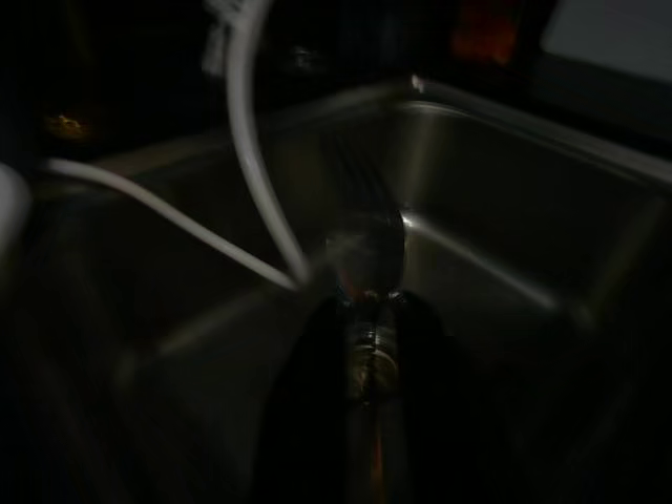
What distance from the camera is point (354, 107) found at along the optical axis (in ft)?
1.61

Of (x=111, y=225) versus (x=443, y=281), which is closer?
(x=111, y=225)

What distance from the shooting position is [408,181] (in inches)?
22.62

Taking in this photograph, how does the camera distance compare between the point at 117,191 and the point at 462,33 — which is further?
the point at 462,33

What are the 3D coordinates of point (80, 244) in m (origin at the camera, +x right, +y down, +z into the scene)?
(-0.194, -0.005, 0.318)

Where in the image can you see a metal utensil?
[364,246]

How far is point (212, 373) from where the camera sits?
0.43 meters

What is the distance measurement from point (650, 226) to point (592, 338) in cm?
13.9

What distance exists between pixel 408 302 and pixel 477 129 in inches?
18.64

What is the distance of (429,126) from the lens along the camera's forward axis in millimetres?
538

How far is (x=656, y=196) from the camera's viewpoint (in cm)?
41.3

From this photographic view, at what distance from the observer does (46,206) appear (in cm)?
30.6

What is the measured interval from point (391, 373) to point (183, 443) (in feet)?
1.17

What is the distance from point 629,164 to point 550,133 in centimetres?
8.5

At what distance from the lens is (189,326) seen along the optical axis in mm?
451

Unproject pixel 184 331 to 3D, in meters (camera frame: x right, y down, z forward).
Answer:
(-0.163, 0.084, 0.447)

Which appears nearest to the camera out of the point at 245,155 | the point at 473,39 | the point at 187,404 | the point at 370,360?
the point at 370,360

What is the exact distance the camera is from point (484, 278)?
1.805 ft
